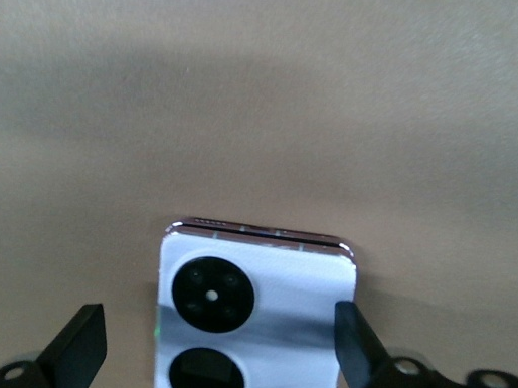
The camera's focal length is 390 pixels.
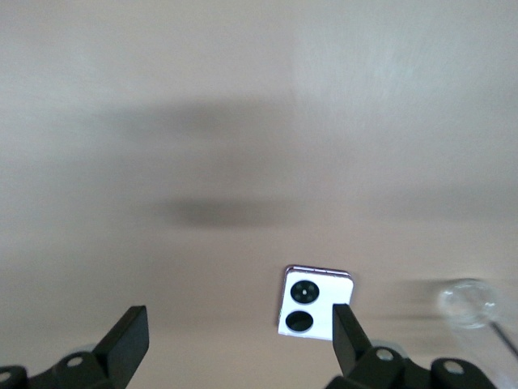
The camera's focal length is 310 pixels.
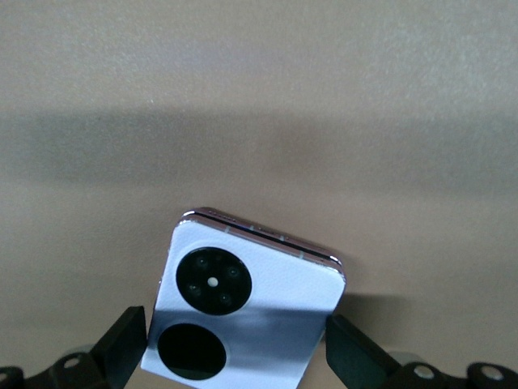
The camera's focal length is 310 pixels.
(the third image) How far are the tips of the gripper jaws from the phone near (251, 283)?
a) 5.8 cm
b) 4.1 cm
b)
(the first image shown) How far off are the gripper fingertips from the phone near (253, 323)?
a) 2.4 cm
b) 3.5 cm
a)
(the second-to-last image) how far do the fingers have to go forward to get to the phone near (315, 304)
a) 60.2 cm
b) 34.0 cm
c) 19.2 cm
c)
